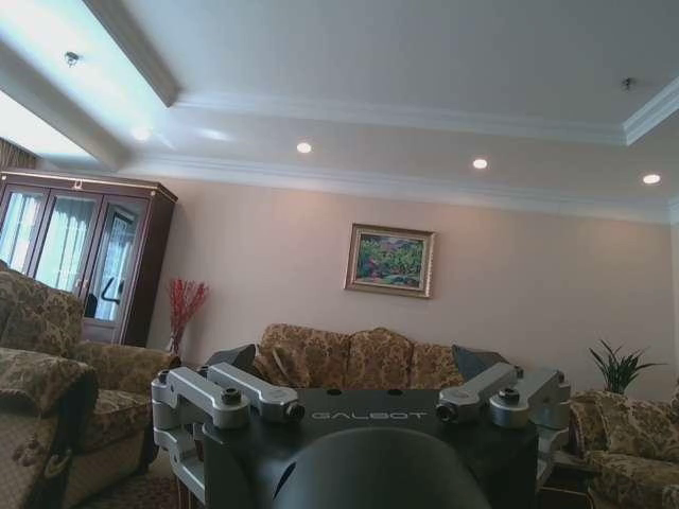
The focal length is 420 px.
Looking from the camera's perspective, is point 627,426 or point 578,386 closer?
point 627,426

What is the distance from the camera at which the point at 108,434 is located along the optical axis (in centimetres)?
182.2

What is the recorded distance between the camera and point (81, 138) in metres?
3.666

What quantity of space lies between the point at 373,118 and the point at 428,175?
1.060 meters

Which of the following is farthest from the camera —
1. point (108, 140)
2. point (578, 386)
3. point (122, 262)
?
point (108, 140)

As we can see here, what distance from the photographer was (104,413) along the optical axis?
5.916 ft

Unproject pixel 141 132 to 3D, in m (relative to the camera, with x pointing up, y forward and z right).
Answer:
(1.146, 3.775, -1.760)

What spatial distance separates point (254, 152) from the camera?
3.918m

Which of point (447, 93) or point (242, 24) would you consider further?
point (447, 93)

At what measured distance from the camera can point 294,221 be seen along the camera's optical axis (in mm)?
4035

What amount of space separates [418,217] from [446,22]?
6.432 ft

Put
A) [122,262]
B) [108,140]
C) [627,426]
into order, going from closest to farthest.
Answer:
1. [627,426]
2. [122,262]
3. [108,140]

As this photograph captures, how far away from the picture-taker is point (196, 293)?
3.857 m

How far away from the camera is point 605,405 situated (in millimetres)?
2355

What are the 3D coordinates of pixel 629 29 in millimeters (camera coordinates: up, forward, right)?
(1184, 2135, 1532)

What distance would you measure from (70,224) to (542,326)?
436.1 cm

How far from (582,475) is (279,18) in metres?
2.663

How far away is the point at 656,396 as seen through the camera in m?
3.474

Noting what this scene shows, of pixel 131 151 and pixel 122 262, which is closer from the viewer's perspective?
pixel 122 262

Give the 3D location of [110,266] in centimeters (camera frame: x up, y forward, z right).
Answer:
(-8.5, 367.2, -198.4)

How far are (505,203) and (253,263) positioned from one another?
2478 millimetres

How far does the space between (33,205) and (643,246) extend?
5636 mm

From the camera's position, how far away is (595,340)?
3634mm
